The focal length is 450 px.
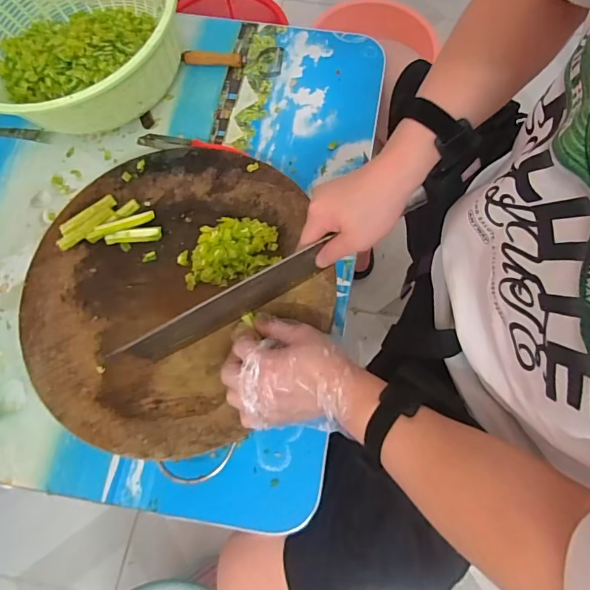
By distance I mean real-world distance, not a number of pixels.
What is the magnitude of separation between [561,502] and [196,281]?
1.284 feet

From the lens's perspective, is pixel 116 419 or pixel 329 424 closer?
pixel 329 424

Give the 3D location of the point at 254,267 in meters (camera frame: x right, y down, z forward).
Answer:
(-0.041, -0.037, 0.515)

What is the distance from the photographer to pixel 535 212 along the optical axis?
0.288 m

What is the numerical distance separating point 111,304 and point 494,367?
40.2cm

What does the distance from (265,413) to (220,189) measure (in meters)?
0.262

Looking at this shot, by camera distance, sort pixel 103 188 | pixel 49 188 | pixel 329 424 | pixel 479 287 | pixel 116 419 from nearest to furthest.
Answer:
pixel 479 287 < pixel 329 424 < pixel 116 419 < pixel 103 188 < pixel 49 188

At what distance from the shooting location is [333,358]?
44.1 cm

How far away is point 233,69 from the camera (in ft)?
2.072

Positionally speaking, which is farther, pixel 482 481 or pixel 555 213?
pixel 482 481

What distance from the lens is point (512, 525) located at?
301 mm

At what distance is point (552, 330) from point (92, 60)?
0.613 metres

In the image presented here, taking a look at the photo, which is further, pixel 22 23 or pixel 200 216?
pixel 22 23

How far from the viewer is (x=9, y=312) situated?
0.594m

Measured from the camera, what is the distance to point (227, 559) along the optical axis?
21.23 inches

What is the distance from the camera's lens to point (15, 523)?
3.229 ft

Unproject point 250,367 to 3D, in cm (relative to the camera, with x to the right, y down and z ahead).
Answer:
(-3.8, 6.2, 44.8)

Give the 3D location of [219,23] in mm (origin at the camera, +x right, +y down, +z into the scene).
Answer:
(-114, -423, 658)

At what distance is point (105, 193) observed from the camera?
0.561 metres

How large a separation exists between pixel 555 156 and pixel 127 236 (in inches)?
17.70

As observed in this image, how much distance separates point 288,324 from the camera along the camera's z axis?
0.471 metres

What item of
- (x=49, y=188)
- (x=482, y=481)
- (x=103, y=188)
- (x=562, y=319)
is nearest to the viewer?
(x=562, y=319)

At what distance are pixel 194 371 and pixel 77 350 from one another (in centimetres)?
12.8
